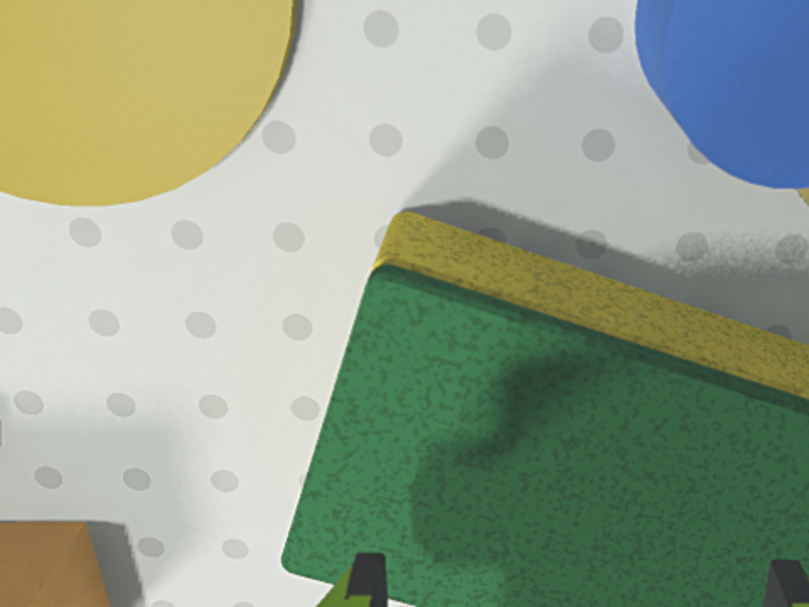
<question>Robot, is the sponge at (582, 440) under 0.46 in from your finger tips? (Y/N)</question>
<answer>N</answer>
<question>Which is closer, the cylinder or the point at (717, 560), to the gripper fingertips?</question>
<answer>point at (717, 560)</answer>
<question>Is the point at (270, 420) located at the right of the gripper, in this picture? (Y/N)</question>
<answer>N</answer>
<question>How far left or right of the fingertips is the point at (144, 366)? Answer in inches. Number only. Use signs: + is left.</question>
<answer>+3.7</answer>
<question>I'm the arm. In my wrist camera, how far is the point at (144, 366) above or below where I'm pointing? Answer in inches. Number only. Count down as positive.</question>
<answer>-0.6</answer>
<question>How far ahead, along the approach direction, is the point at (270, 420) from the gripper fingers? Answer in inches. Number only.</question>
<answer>2.1</answer>
